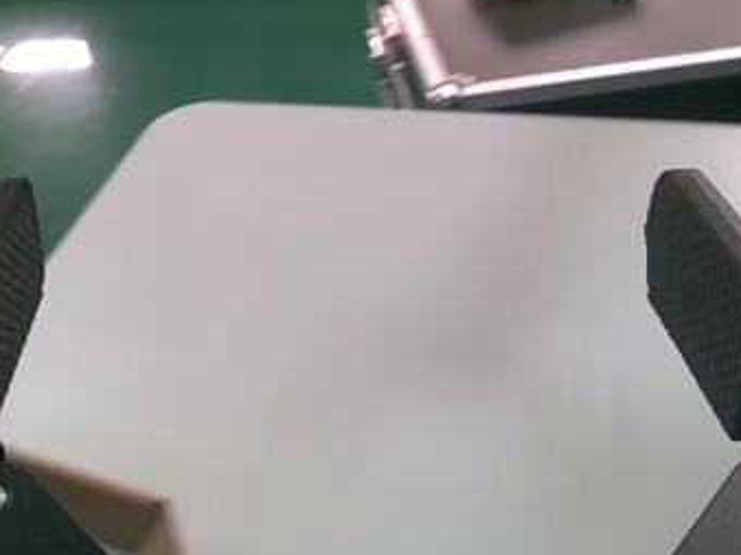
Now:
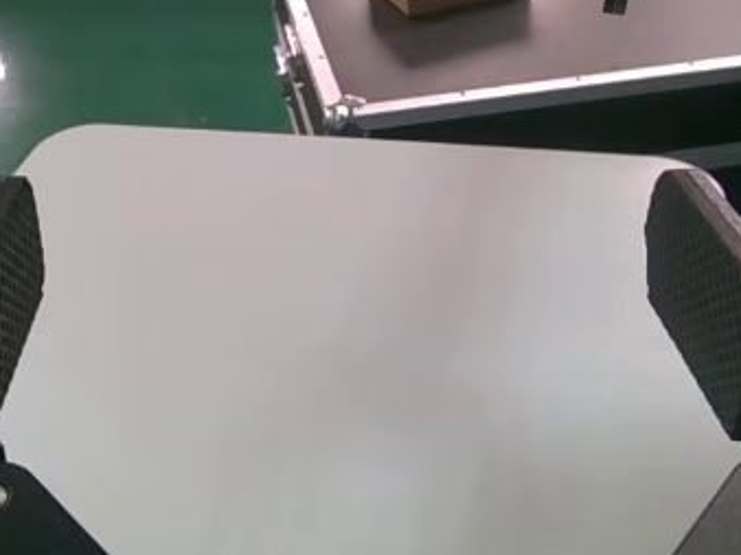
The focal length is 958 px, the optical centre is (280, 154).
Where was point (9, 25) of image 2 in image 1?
[98, 14]
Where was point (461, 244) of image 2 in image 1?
[598, 223]
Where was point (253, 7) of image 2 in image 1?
out of view
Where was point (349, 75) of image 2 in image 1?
[451, 55]
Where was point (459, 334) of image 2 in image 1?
[603, 317]
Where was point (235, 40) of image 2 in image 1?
[330, 24]
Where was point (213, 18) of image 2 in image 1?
[301, 4]
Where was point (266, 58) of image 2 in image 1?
[360, 41]
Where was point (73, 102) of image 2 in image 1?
[167, 88]
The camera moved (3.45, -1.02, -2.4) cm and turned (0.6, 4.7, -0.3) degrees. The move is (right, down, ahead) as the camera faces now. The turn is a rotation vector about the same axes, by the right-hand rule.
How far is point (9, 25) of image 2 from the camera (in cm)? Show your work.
Same point in image 1: (98, 14)
Lens distortion: small
Corrected for the turn = (98, 14) rotated by (-0.6, -4.7, 0.3) degrees = (16, 20)
Parallax in x = 16 - 9 = 7 px, too small to triangulate
Estimated depth: about 299.8 cm
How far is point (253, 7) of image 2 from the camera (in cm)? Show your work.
Same point in image 1: out of view, so can't triangulate
Estimated depth: about 315.7 cm
